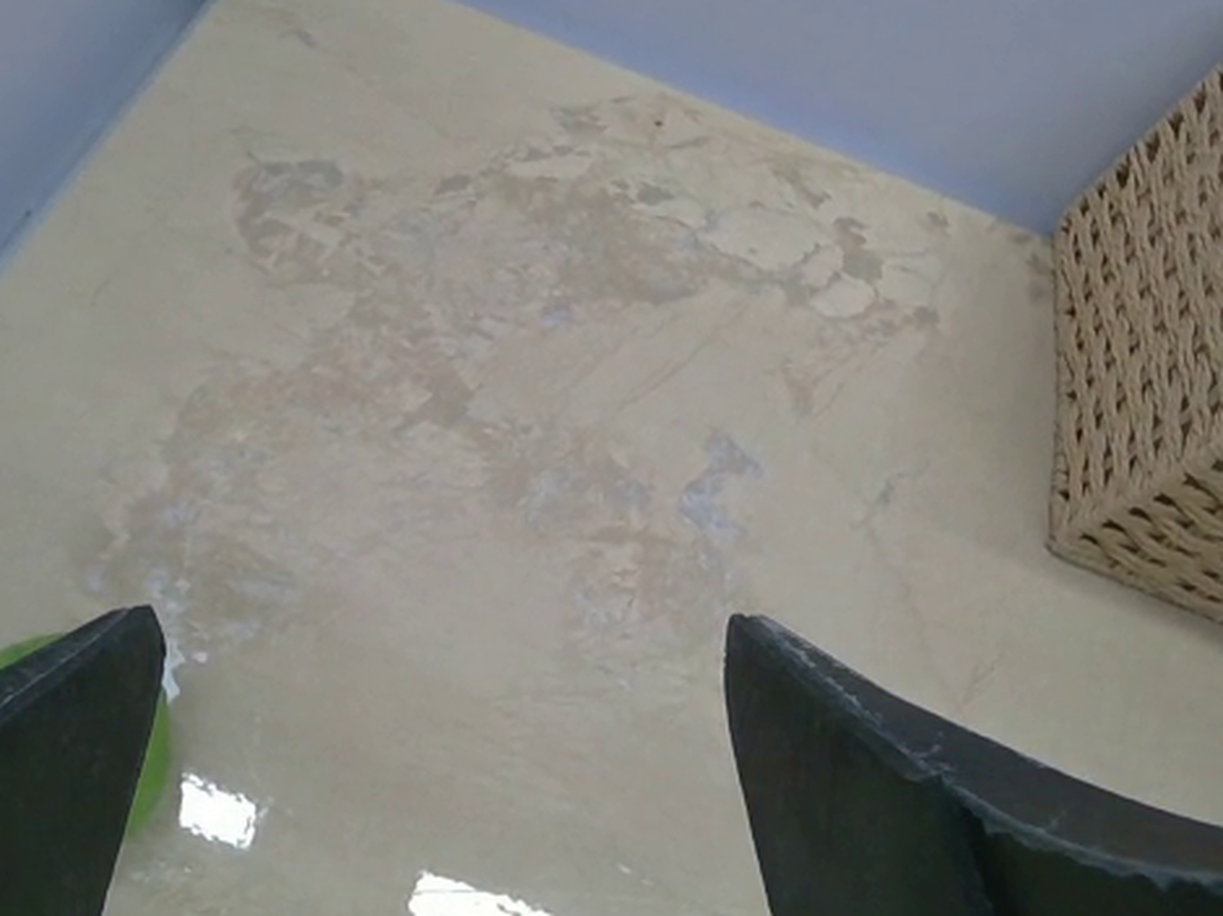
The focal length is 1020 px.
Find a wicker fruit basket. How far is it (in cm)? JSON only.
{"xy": [1182, 480], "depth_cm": 43.6}
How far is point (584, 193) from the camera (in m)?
0.56
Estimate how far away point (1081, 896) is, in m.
0.06
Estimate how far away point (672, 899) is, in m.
0.39
